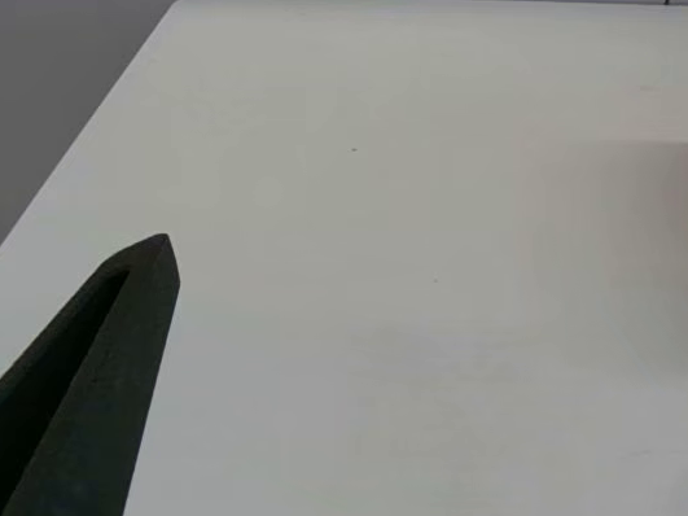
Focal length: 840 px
Question: What's the camera's distance to the point at [353, 254], in centimeters?
Answer: 44.8cm.

Question: the camera and the point at [353, 219] less than 30cm apart?
Answer: No.

Question: In this image, is the point at [213, 311] over 100cm away from the camera?
Answer: No.

